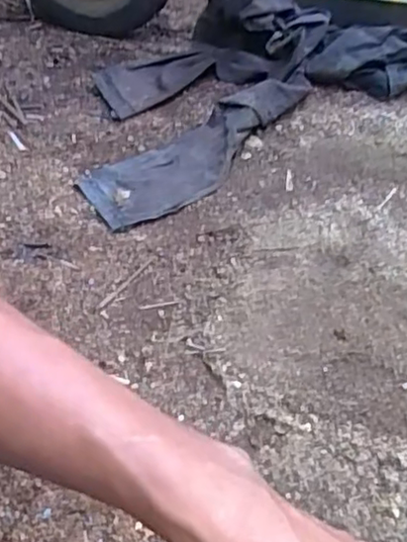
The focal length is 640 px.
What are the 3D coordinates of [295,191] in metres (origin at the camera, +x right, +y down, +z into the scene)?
(0.103, -0.090, 0.728)

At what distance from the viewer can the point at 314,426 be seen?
528 millimetres

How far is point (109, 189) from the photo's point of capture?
0.725 m

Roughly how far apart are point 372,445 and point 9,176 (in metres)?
0.482

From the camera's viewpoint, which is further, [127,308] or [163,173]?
[163,173]

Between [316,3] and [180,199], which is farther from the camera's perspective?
[316,3]

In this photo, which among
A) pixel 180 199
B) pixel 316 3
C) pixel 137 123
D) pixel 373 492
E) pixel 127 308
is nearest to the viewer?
pixel 373 492

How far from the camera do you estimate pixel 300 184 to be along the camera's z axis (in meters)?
0.737

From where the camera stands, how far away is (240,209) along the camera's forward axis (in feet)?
2.342

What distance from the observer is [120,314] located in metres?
0.616

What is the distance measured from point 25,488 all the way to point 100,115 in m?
0.498

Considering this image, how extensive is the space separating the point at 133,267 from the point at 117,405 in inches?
14.69

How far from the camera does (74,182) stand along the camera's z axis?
73.3 cm

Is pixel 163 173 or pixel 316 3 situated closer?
pixel 163 173

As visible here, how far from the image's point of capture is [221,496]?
26.8 cm

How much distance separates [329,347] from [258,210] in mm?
193

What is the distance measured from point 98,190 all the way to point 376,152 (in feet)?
1.092

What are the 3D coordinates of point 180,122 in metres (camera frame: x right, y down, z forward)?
(-0.029, -0.191, 0.817)

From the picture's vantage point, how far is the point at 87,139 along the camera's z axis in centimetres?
78.8

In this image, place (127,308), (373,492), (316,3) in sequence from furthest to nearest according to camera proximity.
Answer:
(316,3) → (127,308) → (373,492)

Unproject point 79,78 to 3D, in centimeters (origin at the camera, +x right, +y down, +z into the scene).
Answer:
(-17.3, -26.9, 87.9)

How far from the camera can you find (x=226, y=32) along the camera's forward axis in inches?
34.06

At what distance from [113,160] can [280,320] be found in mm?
297
